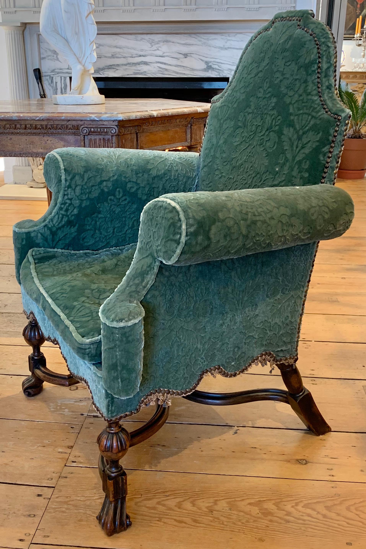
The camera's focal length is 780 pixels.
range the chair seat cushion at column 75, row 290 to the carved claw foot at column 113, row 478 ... 1.7 ft
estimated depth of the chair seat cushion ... 7.2 ft
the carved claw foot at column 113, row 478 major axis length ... 1.0 ft
